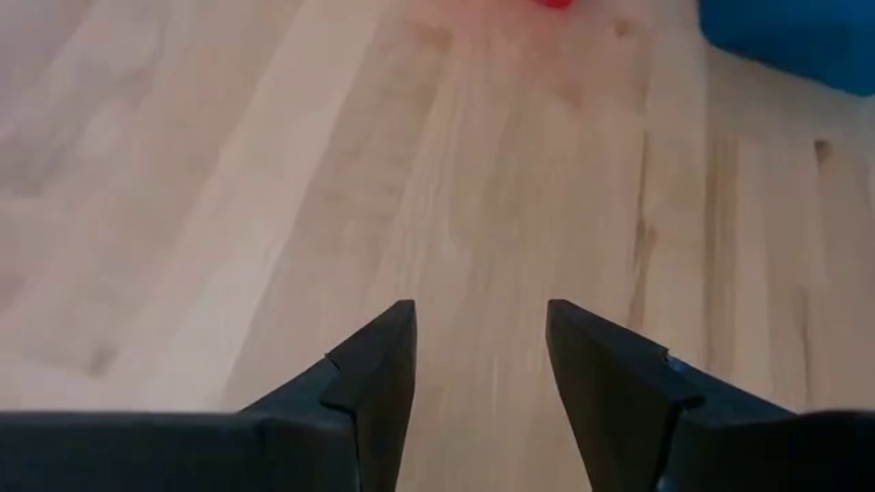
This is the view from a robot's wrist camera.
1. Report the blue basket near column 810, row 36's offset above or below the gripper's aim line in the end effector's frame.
0.093m up
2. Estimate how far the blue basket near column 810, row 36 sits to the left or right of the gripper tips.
0.256m to the right
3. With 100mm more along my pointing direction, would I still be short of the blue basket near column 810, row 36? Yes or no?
yes
